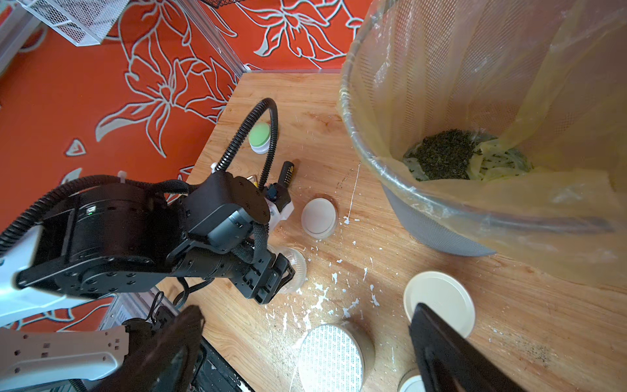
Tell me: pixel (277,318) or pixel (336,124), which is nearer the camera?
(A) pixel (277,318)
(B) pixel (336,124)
A
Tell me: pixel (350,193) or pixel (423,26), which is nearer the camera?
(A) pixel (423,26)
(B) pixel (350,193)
A
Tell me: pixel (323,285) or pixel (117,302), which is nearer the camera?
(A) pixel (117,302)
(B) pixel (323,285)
B
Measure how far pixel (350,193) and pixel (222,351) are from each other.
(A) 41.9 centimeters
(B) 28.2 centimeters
A
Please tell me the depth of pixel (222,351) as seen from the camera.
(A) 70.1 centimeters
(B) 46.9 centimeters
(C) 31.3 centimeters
B
